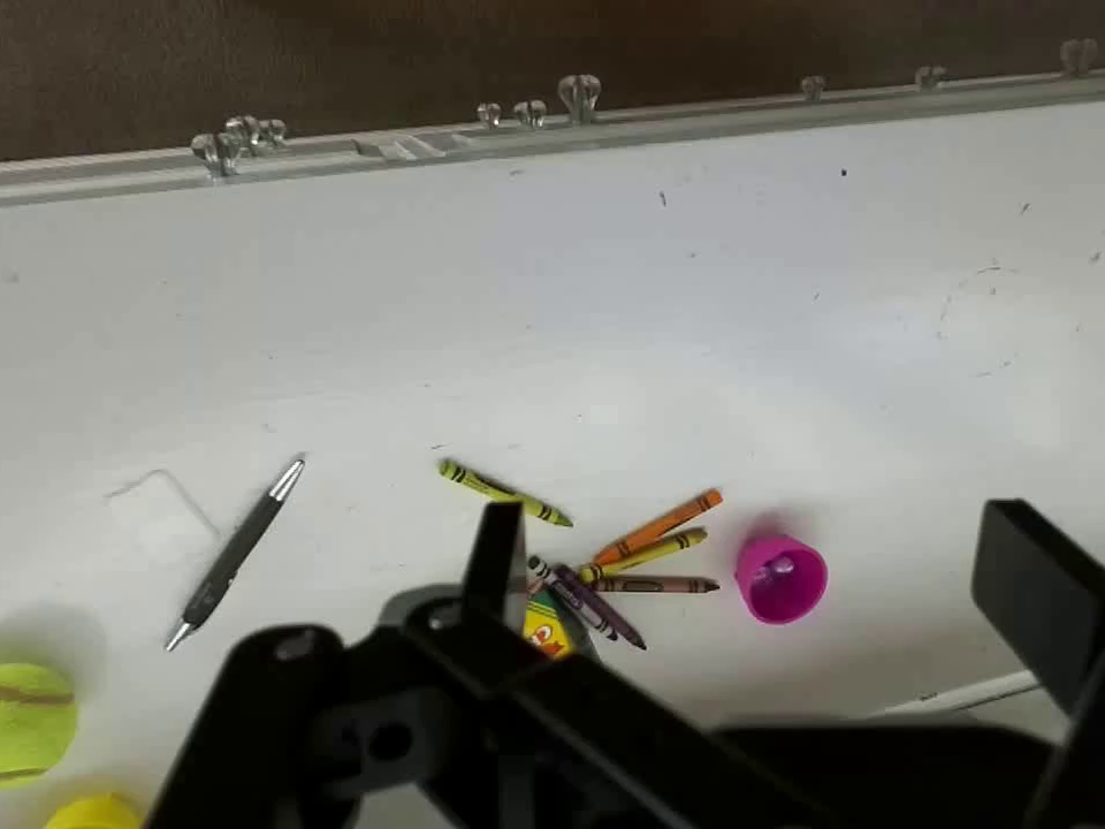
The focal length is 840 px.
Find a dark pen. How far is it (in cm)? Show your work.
Pixel: (239, 553)
Edge pixels: (170, 651), (301, 453)
Span in pixels = sqrt((301 - 170)^2 + (651 - 453)^2) = 237 px
Actual span ≈ 14.0 cm
Distance from the camera = focal length * actual span / span in pixels = 840 * 14.0 / 237 = 49.6 cm
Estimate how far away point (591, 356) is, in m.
0.498
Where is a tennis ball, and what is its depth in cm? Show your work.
Pixel: (5, 725)
Edge pixels: (4, 663), (4, 784)
Span in pixels = 784 - 663 = 121 px
Actual span ≈ 6.0 cm
Distance from the camera = focal length * actual span / span in pixels = 840 * 6.0 / 121 = 41.7 cm
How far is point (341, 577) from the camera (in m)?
0.503
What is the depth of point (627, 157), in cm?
46.5
